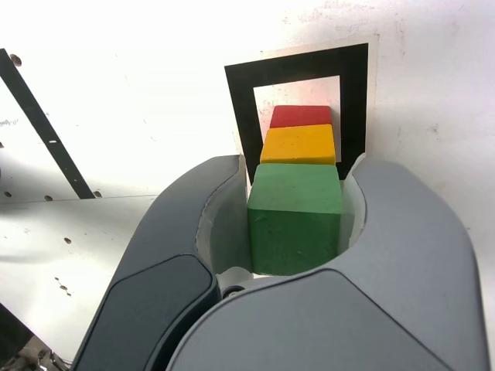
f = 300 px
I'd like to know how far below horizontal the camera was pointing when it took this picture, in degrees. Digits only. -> 53
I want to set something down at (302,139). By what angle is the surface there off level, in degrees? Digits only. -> 89
